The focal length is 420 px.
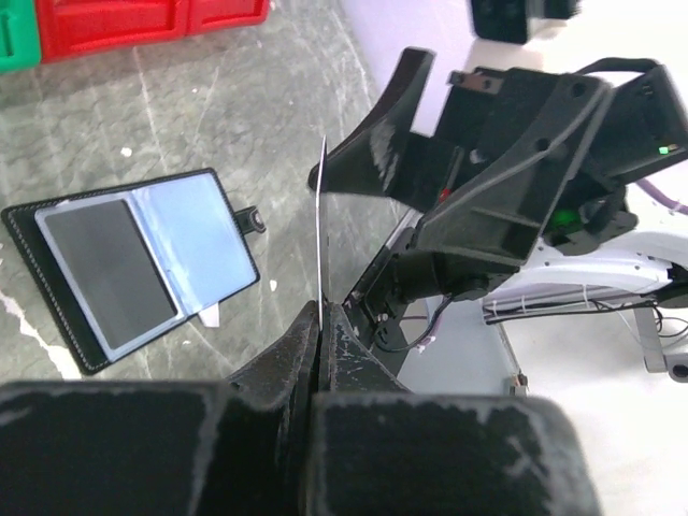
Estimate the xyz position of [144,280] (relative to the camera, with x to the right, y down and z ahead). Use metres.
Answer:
(-0.132, 0.013, 0.279)

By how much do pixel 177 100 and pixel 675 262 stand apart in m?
0.508

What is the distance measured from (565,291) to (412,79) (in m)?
0.636

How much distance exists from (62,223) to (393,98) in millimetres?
216

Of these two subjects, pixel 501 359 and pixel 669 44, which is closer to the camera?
pixel 669 44

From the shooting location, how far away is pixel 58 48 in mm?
239

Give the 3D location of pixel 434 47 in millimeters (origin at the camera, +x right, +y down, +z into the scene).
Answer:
(146, -339, 665)

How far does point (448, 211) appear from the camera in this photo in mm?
195

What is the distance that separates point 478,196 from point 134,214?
0.734ft

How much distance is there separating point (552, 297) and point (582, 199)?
0.531 meters

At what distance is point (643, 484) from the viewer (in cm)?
91.2

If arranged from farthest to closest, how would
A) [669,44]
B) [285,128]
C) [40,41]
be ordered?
[669,44], [285,128], [40,41]

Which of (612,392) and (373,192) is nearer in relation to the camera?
(373,192)

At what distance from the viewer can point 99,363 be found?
0.805 ft

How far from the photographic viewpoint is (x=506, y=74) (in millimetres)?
246

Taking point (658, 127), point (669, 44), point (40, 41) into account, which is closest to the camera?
point (40, 41)

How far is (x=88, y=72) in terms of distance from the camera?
286mm

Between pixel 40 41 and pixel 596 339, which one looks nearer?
pixel 40 41

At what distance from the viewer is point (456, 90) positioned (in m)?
0.278

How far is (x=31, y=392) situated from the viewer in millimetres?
34

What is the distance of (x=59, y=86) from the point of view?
26.8 centimetres

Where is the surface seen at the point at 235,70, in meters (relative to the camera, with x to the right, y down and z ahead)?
(-0.105, -0.186, 0.409)

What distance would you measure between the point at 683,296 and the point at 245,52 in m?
0.551
